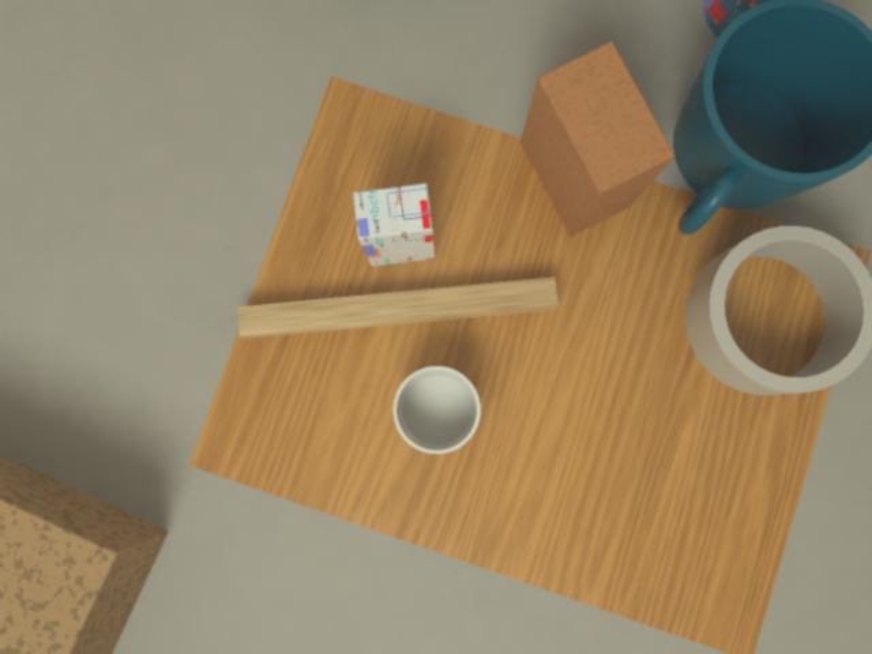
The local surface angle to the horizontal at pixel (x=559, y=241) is 0 degrees.
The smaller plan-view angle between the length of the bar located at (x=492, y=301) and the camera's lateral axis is 5 degrees.
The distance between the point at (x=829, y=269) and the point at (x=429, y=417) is 0.245 meters.
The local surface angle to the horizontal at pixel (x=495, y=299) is 0 degrees.
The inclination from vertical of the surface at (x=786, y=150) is 90 degrees.
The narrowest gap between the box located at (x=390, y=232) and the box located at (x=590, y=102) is 0.071 meters.
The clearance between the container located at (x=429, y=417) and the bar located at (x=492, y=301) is 0.031 meters.
